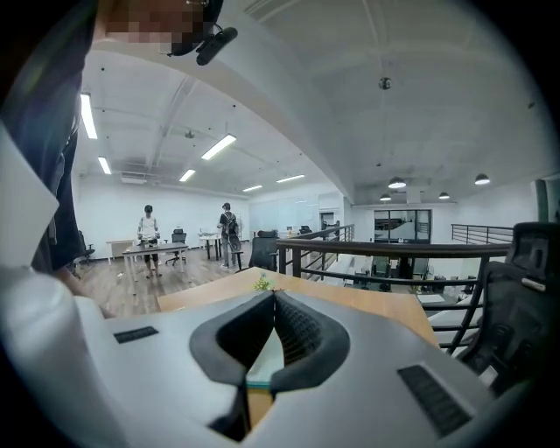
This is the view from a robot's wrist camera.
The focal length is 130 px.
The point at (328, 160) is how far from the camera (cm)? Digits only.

201.7

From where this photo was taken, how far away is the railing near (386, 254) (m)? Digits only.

0.651

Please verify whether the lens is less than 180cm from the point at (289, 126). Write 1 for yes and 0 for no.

1

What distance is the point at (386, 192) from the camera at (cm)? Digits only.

440.6

